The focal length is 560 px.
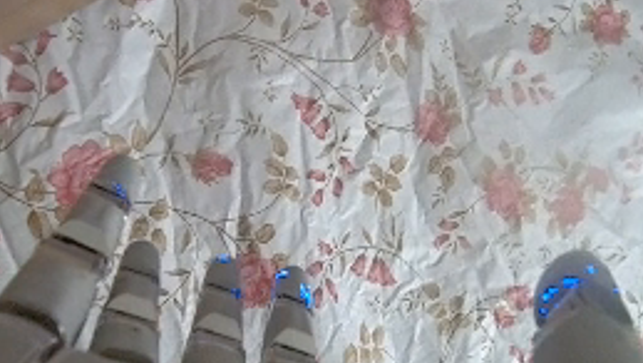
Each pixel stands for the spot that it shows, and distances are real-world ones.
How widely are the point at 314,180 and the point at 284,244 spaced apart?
0.074 m

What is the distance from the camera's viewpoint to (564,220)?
69.8cm

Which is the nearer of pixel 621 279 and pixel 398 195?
pixel 398 195

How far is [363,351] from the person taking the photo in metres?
0.586

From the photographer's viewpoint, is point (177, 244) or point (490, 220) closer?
point (177, 244)

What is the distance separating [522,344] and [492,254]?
0.102 m

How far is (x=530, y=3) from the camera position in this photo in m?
0.722

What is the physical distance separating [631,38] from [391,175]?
1.269 ft

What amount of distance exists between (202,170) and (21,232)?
0.178 metres

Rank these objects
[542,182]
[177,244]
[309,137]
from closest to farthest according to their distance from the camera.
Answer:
[177,244]
[309,137]
[542,182]

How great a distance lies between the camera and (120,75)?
0.550m

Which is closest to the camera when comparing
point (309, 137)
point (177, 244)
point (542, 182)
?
point (177, 244)

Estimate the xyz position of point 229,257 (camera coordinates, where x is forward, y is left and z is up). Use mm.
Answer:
(559, 95, -74)

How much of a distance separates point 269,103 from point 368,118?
116mm

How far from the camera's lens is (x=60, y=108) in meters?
0.517

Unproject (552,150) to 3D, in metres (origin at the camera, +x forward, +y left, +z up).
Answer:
(0.708, -0.278, 0.030)

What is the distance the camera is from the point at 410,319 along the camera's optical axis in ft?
2.024

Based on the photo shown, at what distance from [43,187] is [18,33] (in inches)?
5.02

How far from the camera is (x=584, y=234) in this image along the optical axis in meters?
0.708

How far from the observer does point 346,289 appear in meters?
0.592

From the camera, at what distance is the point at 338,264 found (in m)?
0.595

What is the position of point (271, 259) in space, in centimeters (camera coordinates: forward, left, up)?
(56.7, 5.3, -7.7)
